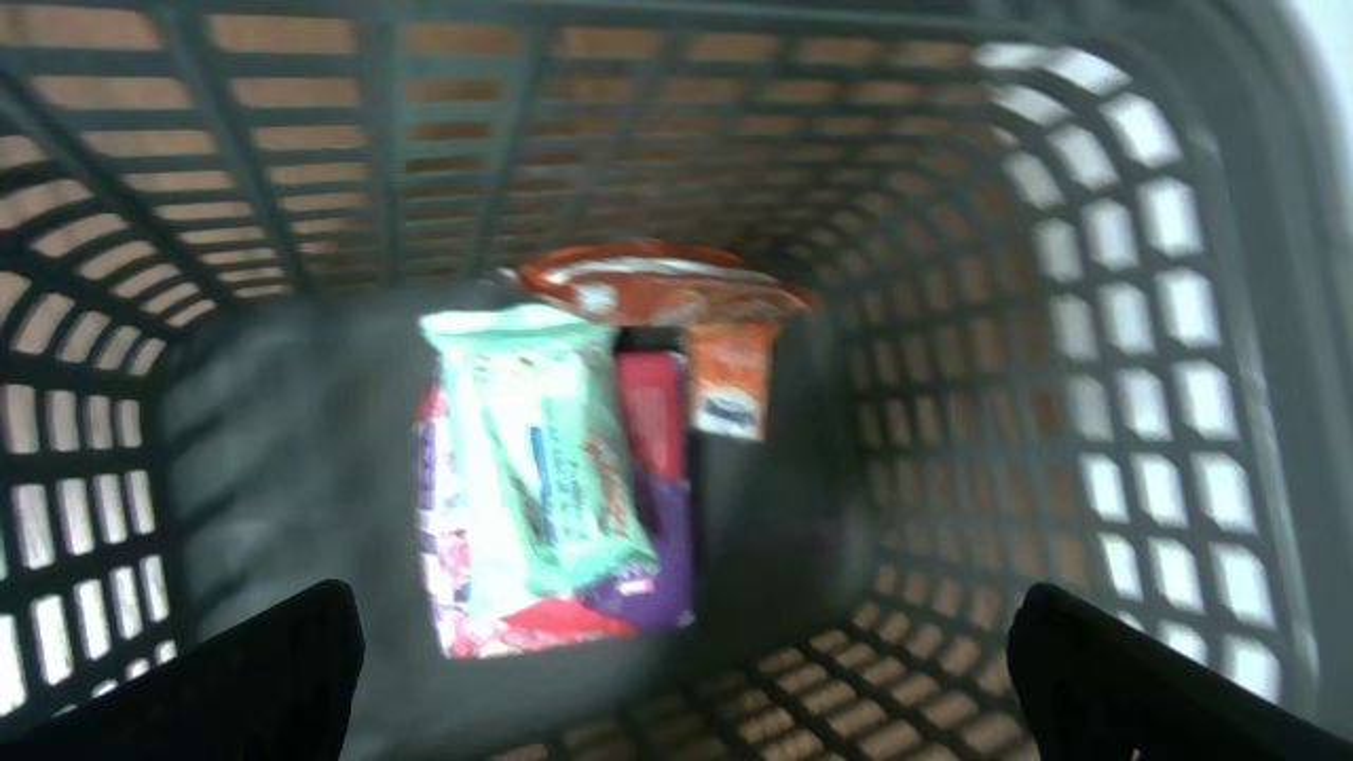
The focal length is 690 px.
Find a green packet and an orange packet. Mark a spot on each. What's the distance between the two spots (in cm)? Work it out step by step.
Green packet: pixel (540, 476), depth ≈ 29.0 cm
Orange packet: pixel (666, 280), depth ≈ 34.8 cm
Difference in the image plane ≈ 10.5 cm
Depth difference = 34.8 - 29.0 = 5.8 cm
Total distance = sqrt(difference in the image plane^2 + depth difference^2) = sqrt(10.5^2 + 5.8^2) = 12.0 cm
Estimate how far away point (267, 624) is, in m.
0.08
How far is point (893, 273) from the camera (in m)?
0.38
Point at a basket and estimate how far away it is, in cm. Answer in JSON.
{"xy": [1058, 318], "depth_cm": 29.8}
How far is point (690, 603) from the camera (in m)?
0.34
